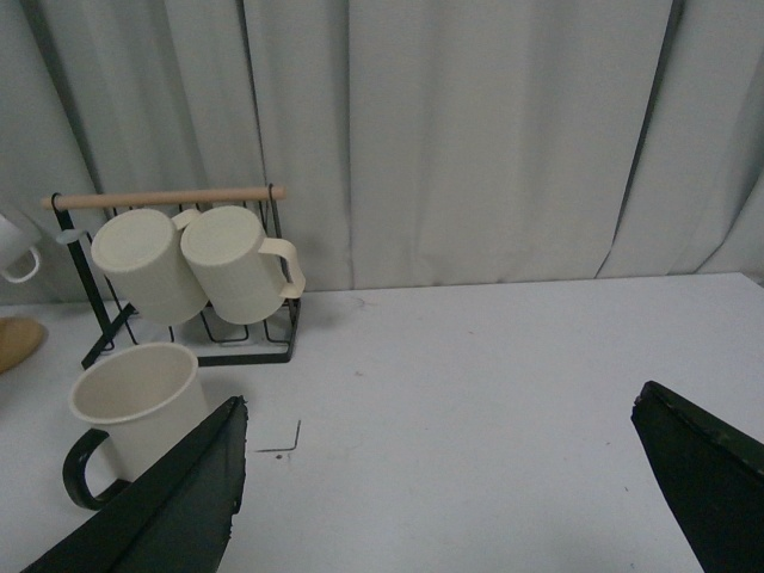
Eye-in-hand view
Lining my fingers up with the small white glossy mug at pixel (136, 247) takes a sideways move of 23 centimetres to the left.
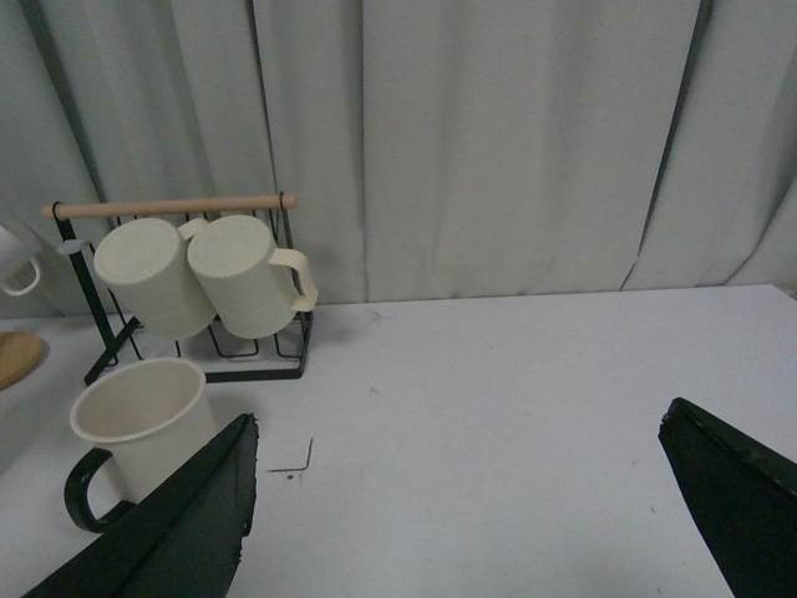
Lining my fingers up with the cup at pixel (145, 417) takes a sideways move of 22 centimetres to the left.
